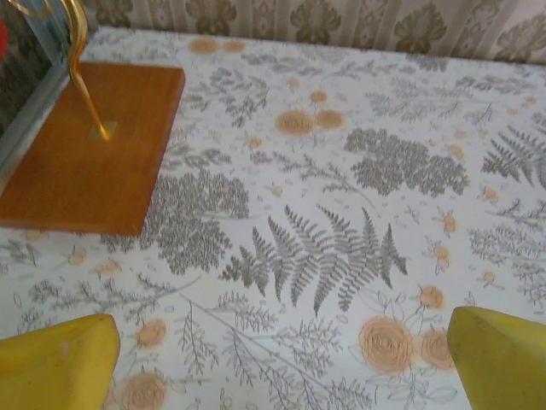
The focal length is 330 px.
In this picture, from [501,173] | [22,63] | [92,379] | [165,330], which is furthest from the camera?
[22,63]

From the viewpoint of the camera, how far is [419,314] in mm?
262

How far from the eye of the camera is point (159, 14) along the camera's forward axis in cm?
45.2

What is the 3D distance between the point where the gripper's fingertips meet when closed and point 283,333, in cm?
16.8

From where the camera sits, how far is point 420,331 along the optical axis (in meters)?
0.255

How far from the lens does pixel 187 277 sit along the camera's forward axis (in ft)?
0.885

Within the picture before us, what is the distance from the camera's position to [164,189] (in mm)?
315

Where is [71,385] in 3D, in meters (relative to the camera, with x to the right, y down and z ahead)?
(-0.047, 0.042, 0.076)

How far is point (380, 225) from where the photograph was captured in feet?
0.998

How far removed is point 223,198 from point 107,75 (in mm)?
207

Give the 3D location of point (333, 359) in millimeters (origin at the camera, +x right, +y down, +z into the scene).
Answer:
(42, 112, 242)

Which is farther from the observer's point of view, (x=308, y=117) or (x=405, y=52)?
(x=405, y=52)

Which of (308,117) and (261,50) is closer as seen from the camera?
(308,117)

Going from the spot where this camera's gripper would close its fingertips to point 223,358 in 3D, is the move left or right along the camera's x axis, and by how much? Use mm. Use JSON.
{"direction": "left", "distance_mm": 39}

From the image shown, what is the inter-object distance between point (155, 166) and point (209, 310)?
5.74 inches

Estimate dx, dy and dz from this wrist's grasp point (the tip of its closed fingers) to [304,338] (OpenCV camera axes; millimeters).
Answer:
(20, 65, 155)

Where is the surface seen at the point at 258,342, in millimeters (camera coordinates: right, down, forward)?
(-13, 101, 245)

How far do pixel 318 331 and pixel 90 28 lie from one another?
51.1cm

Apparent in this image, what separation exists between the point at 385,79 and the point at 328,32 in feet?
0.352

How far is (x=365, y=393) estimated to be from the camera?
23.0cm

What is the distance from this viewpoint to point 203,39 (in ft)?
1.470

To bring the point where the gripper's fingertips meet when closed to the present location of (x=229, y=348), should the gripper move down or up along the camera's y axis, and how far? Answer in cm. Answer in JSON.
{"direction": "down", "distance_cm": 7.0}

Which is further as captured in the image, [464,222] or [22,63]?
[22,63]

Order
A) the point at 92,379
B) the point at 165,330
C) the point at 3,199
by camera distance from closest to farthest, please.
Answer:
the point at 92,379 < the point at 165,330 < the point at 3,199

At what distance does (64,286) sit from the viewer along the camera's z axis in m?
0.260

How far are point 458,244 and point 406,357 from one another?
4.56 inches

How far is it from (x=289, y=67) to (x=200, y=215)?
23.8cm
